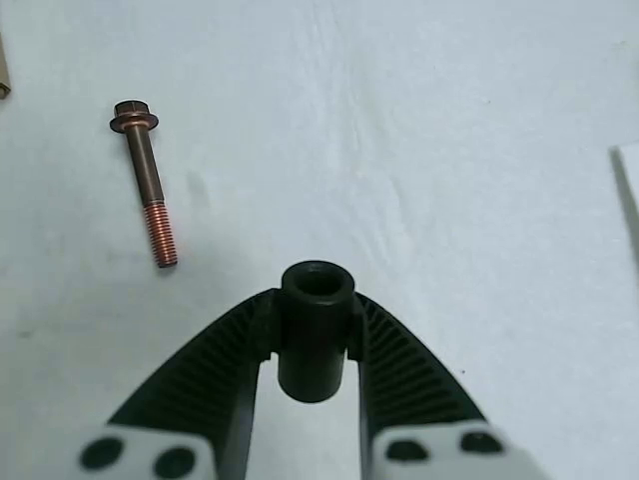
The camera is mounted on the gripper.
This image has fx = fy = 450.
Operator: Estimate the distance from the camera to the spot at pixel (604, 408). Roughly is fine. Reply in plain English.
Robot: In camera coordinates, the spot at pixel (604, 408) has a depth of 18 cm.
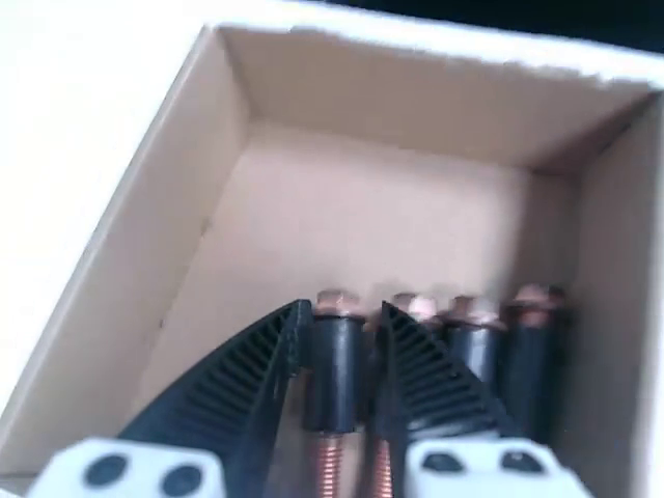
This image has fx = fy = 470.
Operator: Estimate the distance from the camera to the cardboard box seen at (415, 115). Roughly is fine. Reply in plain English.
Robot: In camera coordinates, the cardboard box seen at (415, 115) has a depth of 18 cm.
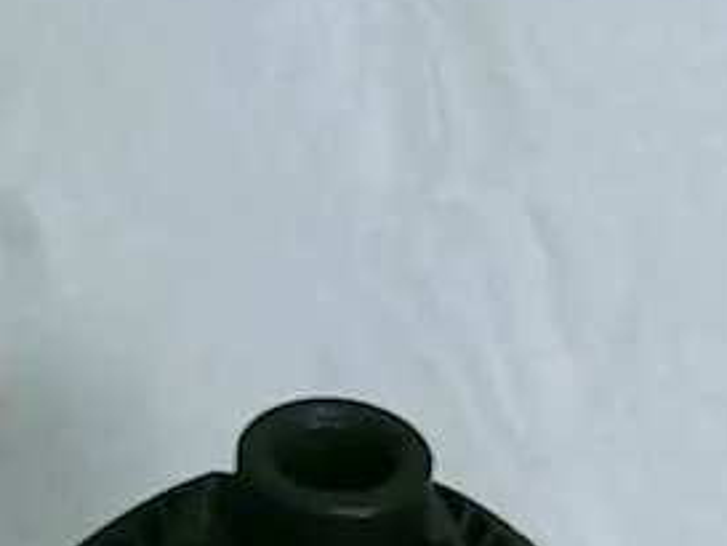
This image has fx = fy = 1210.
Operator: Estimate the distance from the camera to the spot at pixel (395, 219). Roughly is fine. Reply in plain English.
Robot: In camera coordinates, the spot at pixel (395, 219) has a depth of 20 cm.
